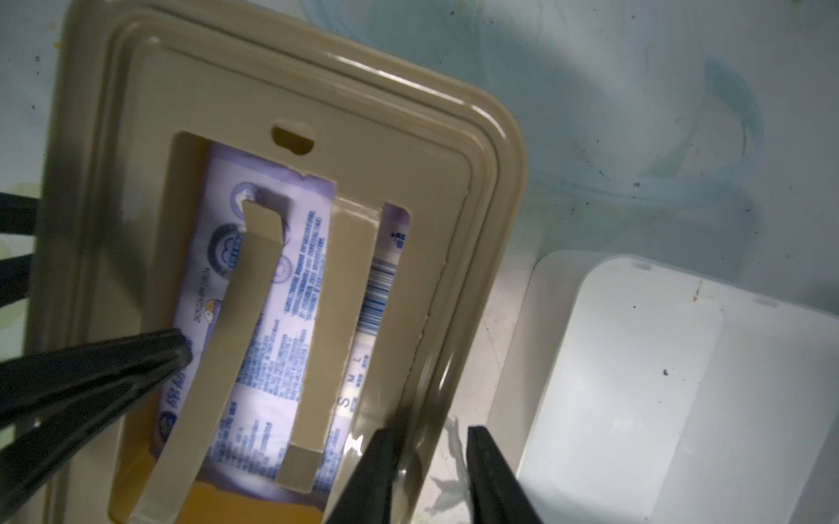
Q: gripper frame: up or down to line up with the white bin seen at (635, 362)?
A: down
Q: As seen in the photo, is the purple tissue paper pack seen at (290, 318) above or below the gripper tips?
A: above
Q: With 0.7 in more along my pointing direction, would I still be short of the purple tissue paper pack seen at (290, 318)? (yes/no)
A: yes
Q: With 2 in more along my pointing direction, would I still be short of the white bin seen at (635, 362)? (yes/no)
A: yes
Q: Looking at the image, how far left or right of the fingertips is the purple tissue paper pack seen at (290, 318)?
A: left by 5.1 cm
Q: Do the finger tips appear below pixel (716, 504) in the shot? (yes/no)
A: no
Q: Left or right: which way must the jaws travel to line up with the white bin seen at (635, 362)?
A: right
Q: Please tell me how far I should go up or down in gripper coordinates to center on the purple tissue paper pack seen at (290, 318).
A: up by 2.3 cm
